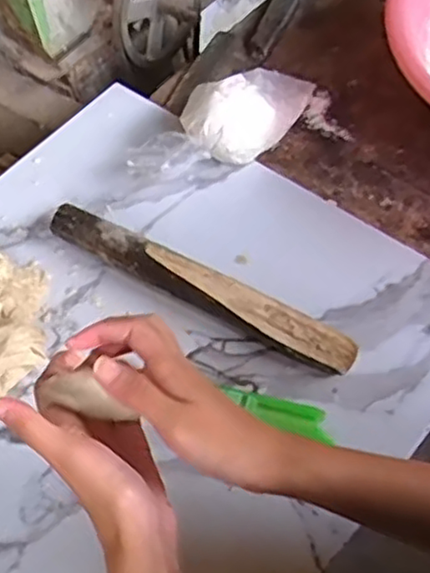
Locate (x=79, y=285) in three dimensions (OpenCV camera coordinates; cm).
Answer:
(-12.8, -0.1, 62.5)

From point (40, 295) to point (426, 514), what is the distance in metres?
0.397

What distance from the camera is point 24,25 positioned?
102.9cm

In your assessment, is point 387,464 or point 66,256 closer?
point 387,464

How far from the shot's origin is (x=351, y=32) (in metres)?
0.802

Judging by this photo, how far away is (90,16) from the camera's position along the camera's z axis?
1084 millimetres

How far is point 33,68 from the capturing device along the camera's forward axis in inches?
42.06

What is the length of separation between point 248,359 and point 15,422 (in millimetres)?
262

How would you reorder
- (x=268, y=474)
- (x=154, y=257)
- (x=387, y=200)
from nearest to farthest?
(x=268, y=474)
(x=154, y=257)
(x=387, y=200)

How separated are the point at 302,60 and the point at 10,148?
63.8 centimetres

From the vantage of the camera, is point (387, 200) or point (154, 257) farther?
point (387, 200)

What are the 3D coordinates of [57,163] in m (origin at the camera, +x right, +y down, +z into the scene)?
(-0.168, -0.130, 0.706)

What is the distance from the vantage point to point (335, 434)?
52.8cm

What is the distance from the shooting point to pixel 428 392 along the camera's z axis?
0.544 meters

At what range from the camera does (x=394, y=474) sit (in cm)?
36.5

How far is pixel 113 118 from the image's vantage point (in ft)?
2.402

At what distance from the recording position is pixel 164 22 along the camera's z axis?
1.107 meters

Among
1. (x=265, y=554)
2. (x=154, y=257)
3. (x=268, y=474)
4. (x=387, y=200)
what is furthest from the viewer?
(x=387, y=200)

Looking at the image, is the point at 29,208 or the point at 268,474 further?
the point at 29,208

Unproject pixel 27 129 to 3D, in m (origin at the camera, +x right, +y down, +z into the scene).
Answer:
(-0.306, -0.256, 1.083)

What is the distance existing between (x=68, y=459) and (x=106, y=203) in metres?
0.374

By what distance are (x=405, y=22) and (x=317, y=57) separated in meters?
0.158

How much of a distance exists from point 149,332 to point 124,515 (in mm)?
100
